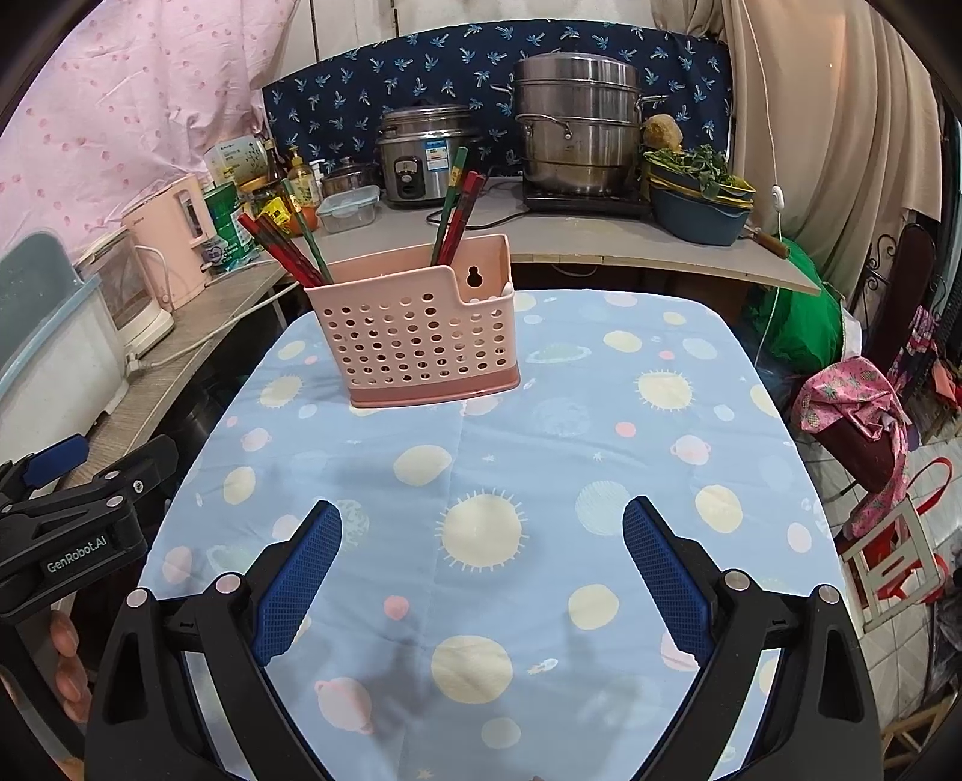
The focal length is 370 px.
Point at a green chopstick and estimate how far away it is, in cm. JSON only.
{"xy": [462, 150], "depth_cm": 27.2}
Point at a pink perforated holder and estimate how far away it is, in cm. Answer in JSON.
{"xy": [412, 331], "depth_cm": 32.6}
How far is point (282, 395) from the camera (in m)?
0.418
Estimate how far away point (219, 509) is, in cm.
29.9
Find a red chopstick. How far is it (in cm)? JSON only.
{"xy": [475, 180], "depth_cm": 28.6}
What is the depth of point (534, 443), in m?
0.328
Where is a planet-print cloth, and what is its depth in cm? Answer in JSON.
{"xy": [482, 630], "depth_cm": 22.0}
